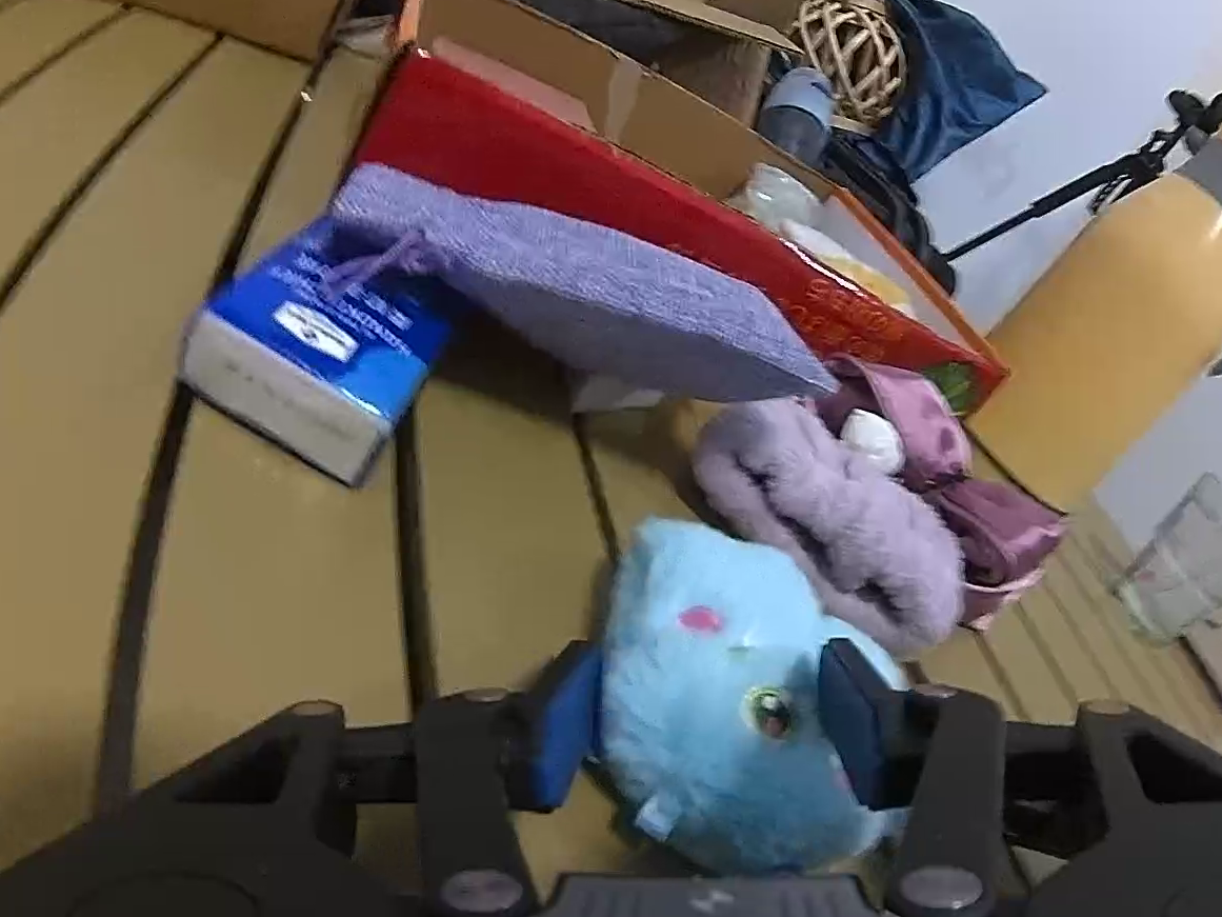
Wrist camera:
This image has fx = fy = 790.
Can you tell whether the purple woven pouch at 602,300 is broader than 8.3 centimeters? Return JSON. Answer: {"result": false}
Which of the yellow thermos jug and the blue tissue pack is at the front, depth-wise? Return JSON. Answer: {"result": "blue tissue pack"}
